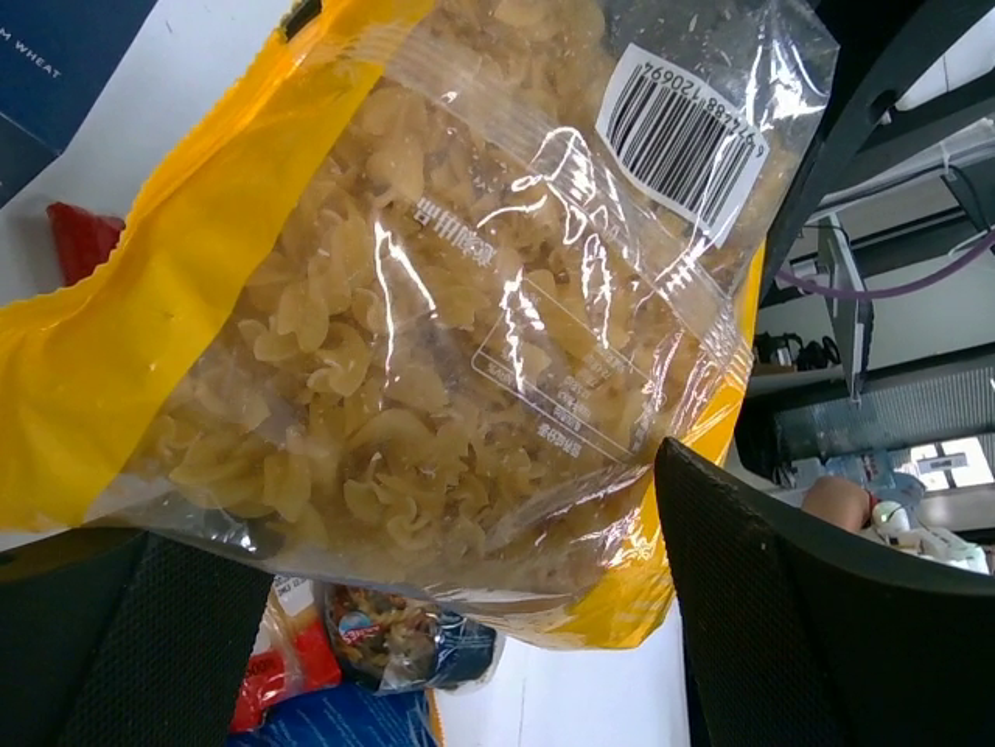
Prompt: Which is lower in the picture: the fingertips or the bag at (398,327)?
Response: The fingertips.

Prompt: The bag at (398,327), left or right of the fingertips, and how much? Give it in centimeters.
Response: 0.9 cm left.

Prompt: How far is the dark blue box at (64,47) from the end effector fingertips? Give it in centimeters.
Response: 26.1 cm.

